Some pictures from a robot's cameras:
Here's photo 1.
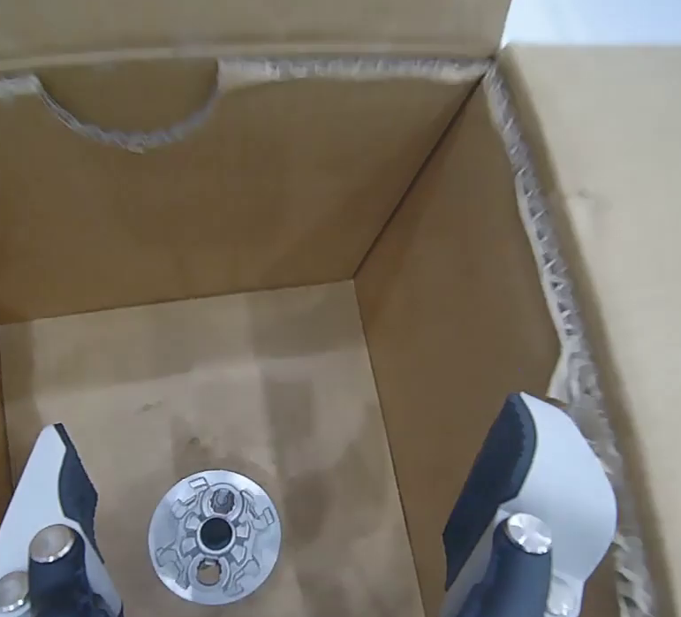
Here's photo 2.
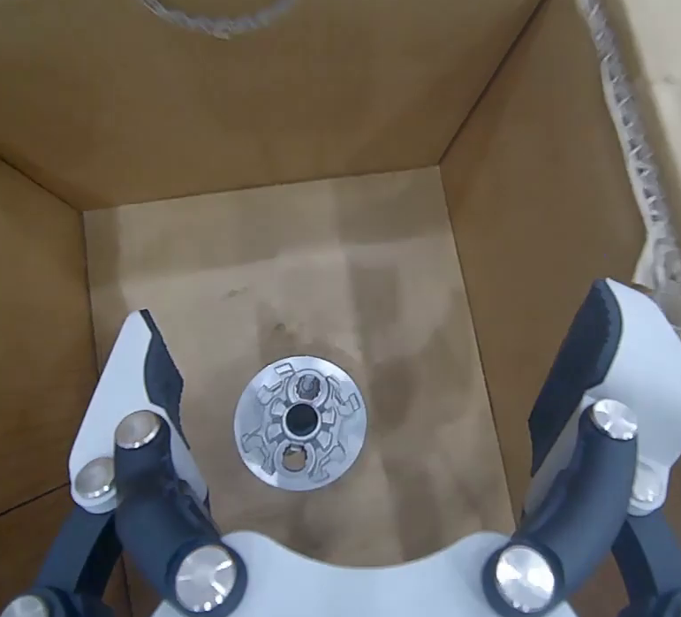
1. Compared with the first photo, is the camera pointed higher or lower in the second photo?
lower
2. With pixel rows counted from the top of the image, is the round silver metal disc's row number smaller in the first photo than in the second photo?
no
